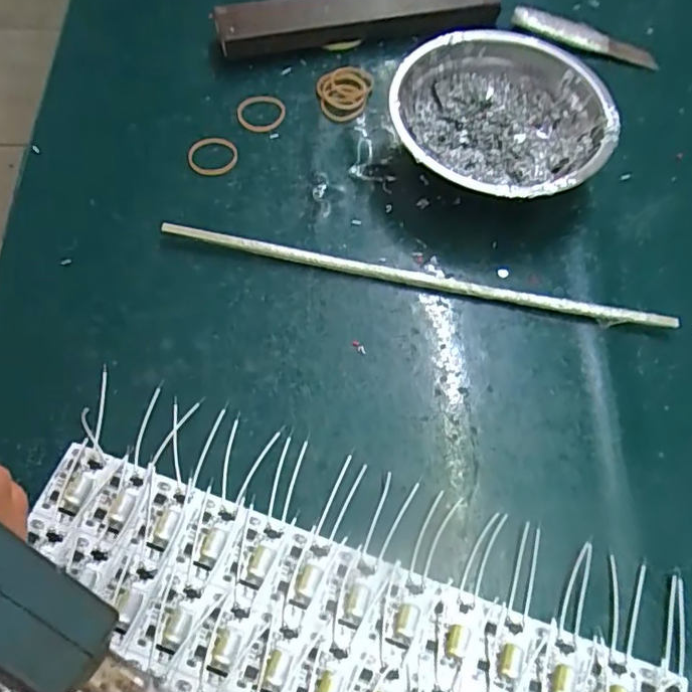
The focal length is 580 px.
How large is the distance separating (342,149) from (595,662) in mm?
303

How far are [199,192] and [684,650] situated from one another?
0.337m

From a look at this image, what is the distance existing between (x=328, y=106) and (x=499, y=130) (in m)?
0.111

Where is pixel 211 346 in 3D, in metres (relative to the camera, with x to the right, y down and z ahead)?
(-0.071, 0.000, 0.307)

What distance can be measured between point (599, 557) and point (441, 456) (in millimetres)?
83

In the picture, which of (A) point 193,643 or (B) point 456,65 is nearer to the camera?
(A) point 193,643

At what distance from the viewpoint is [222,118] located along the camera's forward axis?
37.6 centimetres

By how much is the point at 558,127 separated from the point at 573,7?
139 millimetres

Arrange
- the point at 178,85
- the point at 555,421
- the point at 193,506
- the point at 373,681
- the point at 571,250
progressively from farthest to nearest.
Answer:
1. the point at 178,85
2. the point at 571,250
3. the point at 555,421
4. the point at 193,506
5. the point at 373,681

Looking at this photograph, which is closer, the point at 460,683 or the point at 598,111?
the point at 460,683

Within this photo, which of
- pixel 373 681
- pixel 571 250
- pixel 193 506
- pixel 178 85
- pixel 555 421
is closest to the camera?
pixel 373 681

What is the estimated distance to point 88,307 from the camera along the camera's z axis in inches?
12.51

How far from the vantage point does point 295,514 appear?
0.872 feet

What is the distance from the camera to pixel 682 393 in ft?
0.988

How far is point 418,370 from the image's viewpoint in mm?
303

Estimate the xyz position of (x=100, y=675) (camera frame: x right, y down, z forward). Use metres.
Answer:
(-0.069, 0.093, 0.163)

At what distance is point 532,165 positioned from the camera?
352mm

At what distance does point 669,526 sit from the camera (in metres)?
0.270

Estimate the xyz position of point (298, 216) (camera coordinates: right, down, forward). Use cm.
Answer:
(-2.8, -7.5, 34.3)

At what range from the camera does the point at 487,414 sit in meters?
0.293

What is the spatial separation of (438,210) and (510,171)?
1.94 inches

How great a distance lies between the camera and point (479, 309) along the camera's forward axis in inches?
12.57

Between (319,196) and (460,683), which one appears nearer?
(460,683)
